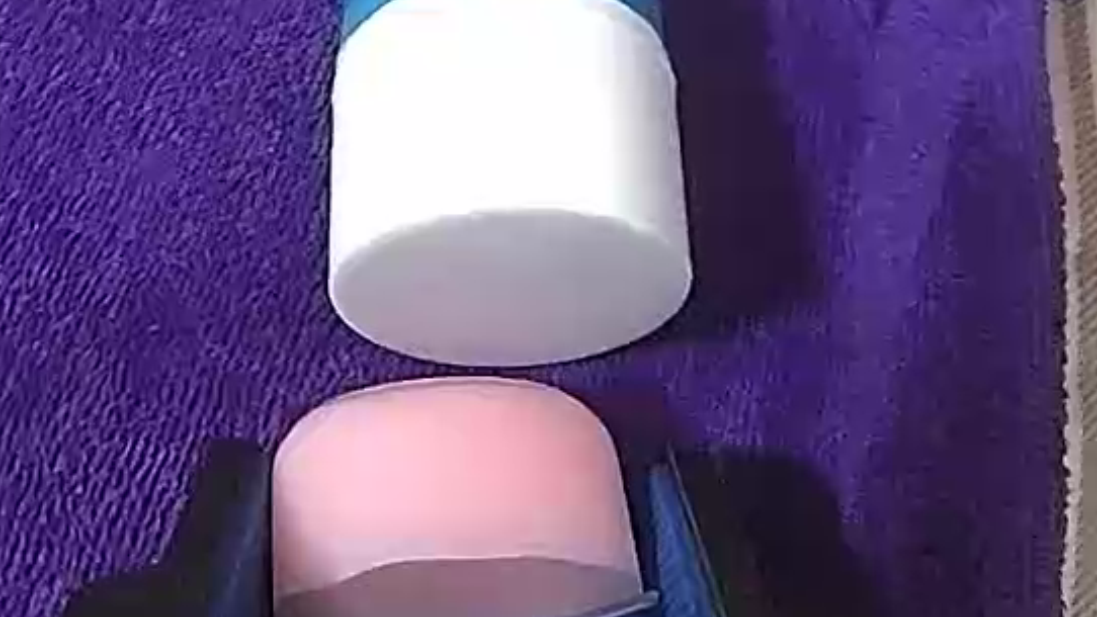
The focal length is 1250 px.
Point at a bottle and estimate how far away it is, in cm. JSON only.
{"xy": [509, 146], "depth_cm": 11.1}
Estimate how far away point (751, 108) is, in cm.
15.6
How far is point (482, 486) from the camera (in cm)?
10.9
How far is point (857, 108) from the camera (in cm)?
15.3
